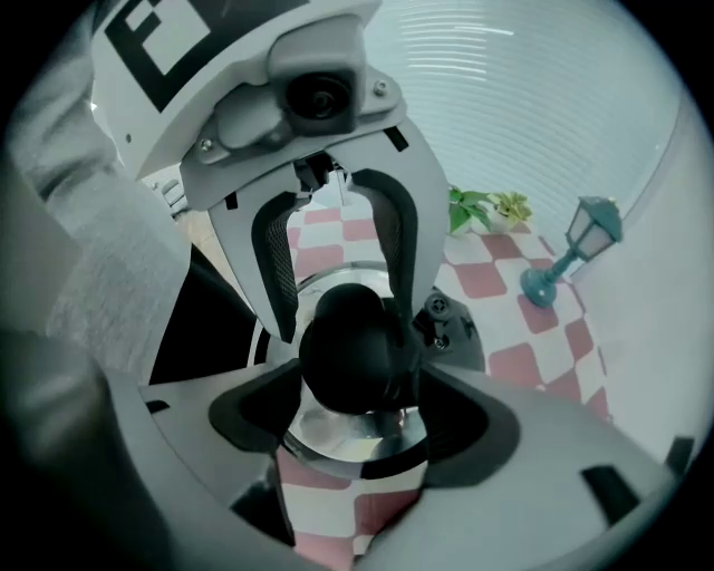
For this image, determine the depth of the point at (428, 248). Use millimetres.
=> The camera is 99 millimetres from the point at (428, 248).
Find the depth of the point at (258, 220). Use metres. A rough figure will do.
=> I'd say 0.08 metres.
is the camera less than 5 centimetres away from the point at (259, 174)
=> no
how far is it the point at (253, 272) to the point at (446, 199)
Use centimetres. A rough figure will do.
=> The distance is about 13 centimetres.
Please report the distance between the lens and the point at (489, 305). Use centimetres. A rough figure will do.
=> It's 21 centimetres away.
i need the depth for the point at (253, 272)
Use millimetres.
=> It's roughly 96 millimetres from the lens.
